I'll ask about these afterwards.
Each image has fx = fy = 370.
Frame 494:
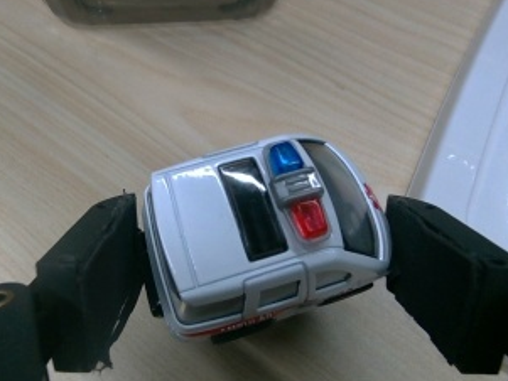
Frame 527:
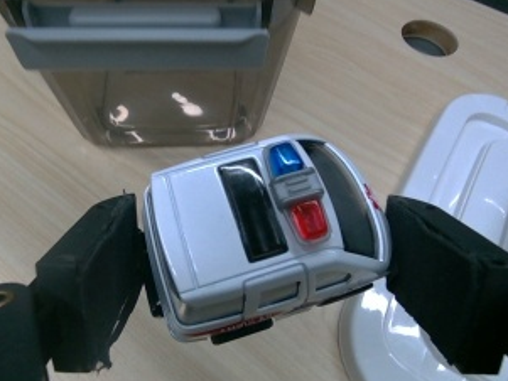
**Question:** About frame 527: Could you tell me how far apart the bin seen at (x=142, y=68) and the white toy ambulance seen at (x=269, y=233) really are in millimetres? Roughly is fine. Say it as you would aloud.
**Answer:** ninety-three millimetres

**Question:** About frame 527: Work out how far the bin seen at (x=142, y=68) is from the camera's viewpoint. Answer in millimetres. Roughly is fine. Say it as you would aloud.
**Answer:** one hundred thirty-six millimetres

